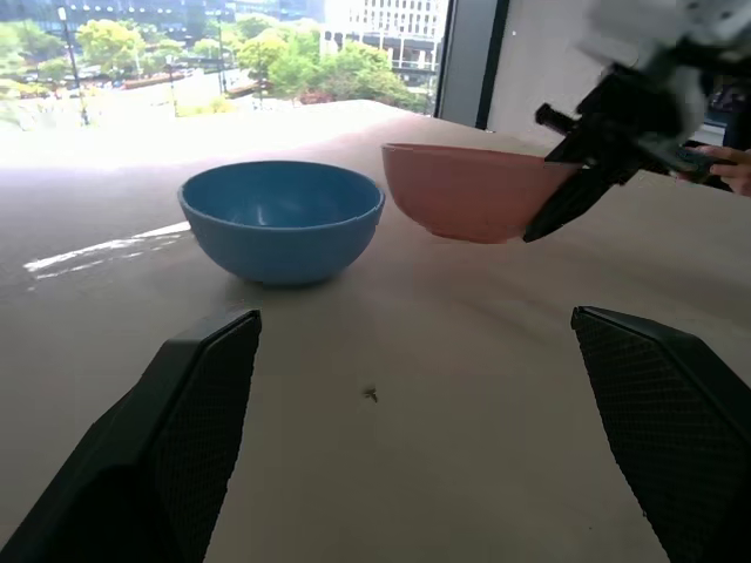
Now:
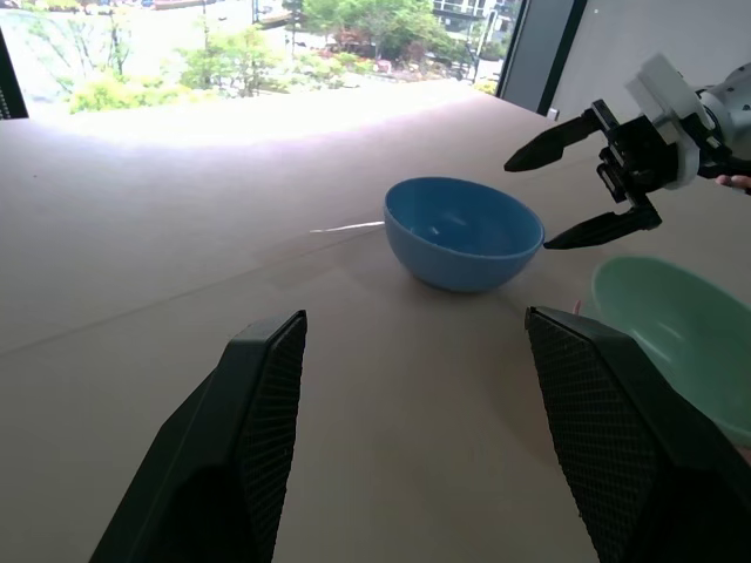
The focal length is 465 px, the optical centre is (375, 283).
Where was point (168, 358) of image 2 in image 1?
out of view
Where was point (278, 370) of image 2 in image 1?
on the gripper
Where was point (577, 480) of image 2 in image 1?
on the gripper
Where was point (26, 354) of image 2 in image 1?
out of view
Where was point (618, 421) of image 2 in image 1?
on the gripper
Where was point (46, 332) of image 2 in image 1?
out of view
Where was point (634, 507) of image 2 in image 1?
on the gripper
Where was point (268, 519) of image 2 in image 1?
on the gripper
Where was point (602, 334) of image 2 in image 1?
on the gripper
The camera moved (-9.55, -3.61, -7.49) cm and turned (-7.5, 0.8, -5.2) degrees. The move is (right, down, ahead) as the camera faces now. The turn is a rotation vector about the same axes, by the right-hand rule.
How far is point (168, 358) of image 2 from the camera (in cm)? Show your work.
Match in image 1: out of view, so can't triangulate
Depth by eye: about 28.0 cm
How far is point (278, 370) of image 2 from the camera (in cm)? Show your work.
Match in image 1: it moves with the camera, so can't triangulate
Depth by eye: about 7.9 cm
